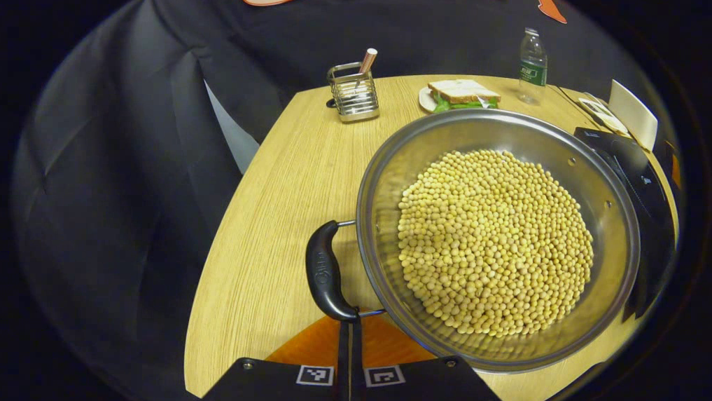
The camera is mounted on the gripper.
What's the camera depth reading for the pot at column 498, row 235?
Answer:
170 millimetres.
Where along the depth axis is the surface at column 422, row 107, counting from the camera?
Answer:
The surface at column 422, row 107 sits about 384 millimetres away.
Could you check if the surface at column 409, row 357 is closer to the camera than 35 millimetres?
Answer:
No
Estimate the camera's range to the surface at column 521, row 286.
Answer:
Maybe 132 millimetres.
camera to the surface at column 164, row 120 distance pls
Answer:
Close to 370 millimetres.
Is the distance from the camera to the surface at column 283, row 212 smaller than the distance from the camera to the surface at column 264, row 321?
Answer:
No
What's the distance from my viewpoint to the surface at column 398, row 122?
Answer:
It's about 354 millimetres away.
